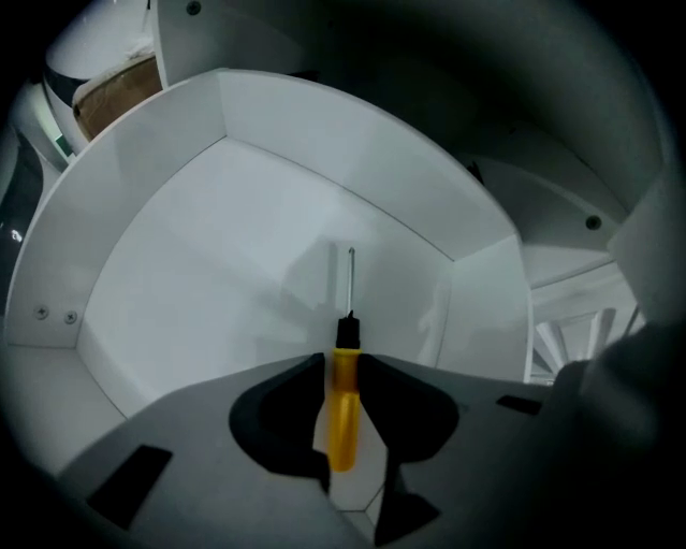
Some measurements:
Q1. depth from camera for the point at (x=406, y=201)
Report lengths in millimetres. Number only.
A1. 129

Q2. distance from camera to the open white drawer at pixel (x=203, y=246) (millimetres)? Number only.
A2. 100

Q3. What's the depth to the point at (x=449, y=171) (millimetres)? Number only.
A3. 92

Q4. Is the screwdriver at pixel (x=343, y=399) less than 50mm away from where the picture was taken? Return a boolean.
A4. false

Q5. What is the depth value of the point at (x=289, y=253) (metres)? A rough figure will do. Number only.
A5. 0.12

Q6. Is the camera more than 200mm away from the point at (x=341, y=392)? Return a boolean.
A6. false

